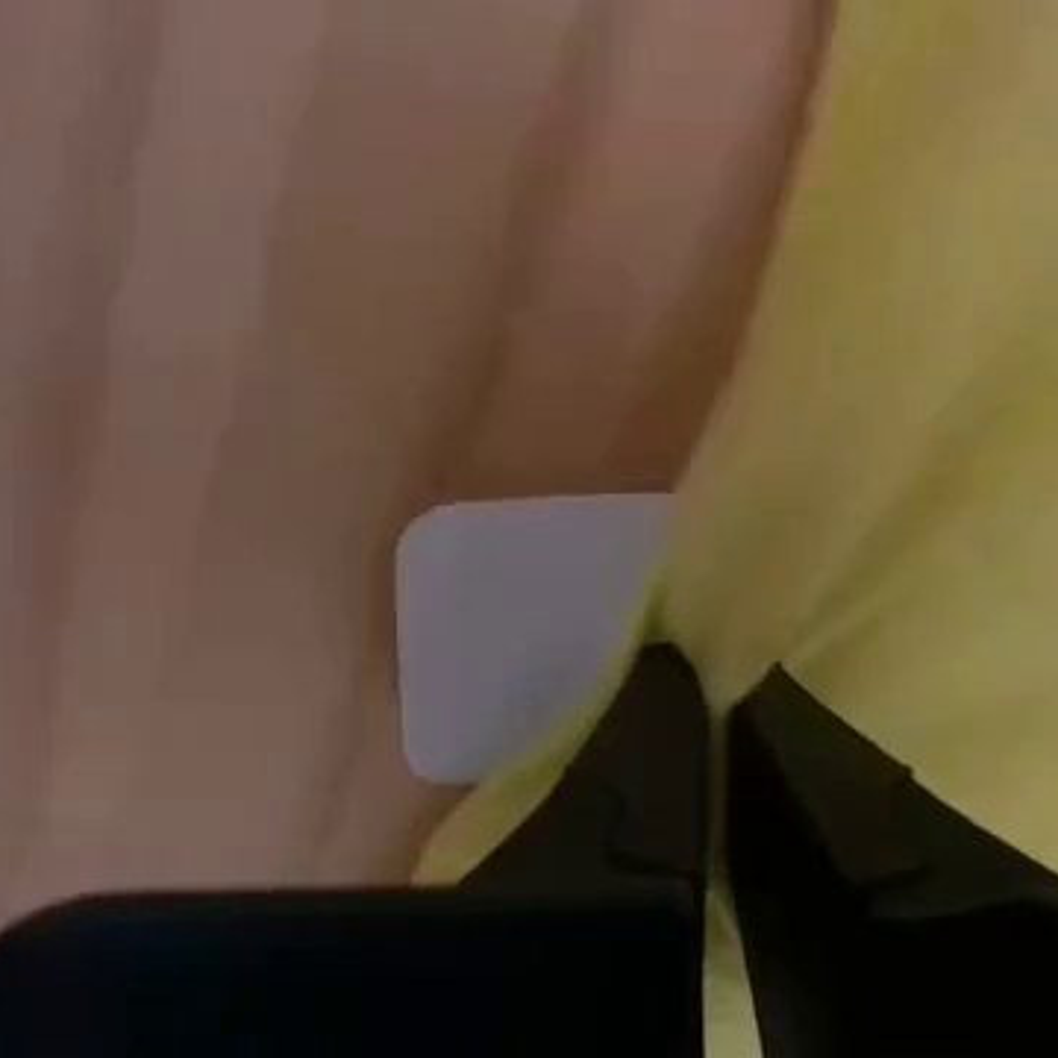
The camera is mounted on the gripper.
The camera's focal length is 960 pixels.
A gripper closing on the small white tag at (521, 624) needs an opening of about 0.025 metres.
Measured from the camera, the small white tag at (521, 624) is 0.103 metres away.
